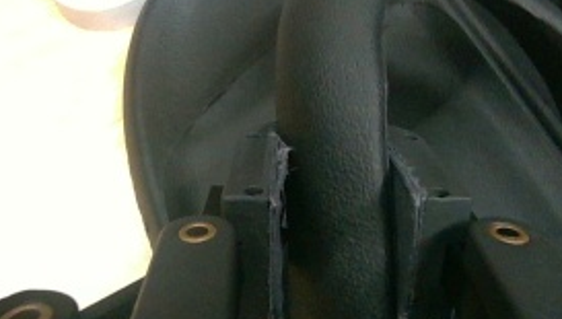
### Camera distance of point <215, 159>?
143 mm.

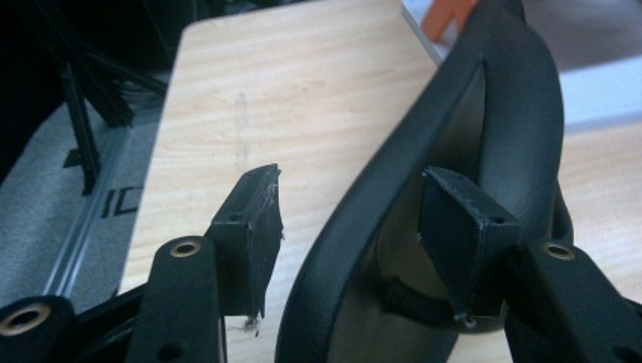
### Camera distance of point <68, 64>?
1085 mm.

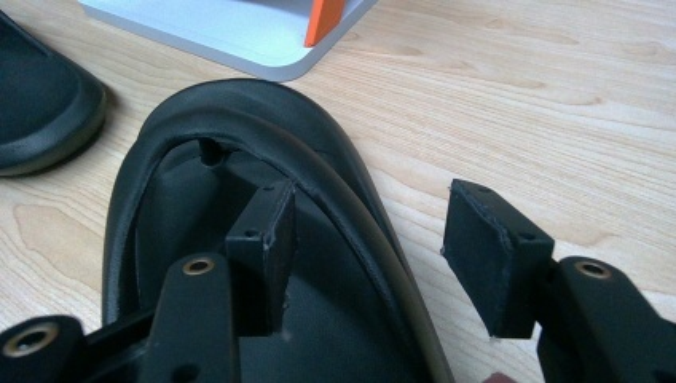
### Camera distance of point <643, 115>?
204 mm.

